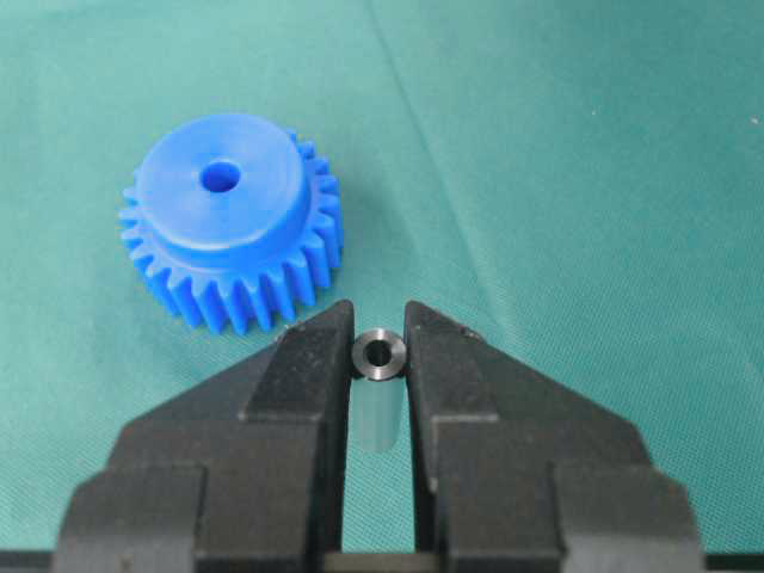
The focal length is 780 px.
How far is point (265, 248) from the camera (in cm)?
25.8
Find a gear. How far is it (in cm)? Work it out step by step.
Pixel: (232, 217)
Opposite edges: (122, 237), (340, 210)
Span in pixels = sqrt((340 - 122)**2 + (237 - 210)**2) = 220 px
Actual span ~ 7.7 cm
Distance from the camera = focal length * actual span / span in pixels = 780 * 7.7 / 220 = 27.3 cm
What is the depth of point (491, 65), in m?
0.350
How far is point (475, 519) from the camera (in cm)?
8.3
